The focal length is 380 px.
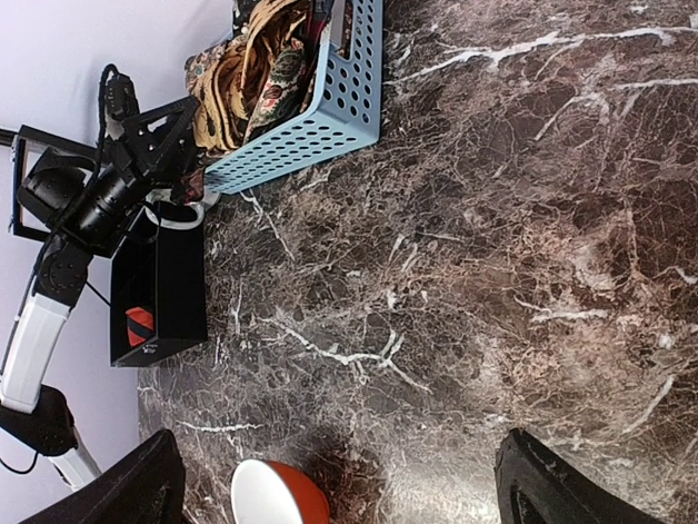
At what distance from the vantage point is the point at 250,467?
1.017ft

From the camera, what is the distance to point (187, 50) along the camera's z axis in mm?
459

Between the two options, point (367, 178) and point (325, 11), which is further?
point (367, 178)

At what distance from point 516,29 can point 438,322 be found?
23.3 centimetres

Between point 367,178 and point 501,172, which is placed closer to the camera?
point 501,172

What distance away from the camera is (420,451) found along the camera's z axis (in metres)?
0.253

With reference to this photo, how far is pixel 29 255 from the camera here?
634 mm

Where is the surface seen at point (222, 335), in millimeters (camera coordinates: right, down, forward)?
(-165, 96, 475)

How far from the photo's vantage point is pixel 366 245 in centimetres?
32.0

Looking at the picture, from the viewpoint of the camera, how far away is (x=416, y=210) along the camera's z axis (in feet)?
0.948

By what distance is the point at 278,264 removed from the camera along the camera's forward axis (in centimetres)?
40.6

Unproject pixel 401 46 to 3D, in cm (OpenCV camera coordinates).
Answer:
(5.1, -20.4, 32.0)

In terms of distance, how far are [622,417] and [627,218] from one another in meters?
0.113

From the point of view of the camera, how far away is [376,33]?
0.326 m

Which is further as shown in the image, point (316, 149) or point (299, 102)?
point (316, 149)

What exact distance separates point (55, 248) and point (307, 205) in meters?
0.285

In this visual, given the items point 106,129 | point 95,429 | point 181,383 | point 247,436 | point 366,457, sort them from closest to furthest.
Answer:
point 366,457 < point 106,129 < point 247,436 < point 181,383 < point 95,429

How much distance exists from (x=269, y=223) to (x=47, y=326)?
30.3 centimetres

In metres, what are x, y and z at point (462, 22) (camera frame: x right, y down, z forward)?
(0.099, -0.205, 0.274)

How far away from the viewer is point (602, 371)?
178 mm

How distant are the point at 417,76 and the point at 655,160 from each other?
0.208m

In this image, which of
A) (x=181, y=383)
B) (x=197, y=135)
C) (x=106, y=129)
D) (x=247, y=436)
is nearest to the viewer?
(x=106, y=129)

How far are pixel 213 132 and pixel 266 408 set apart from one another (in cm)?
30.0
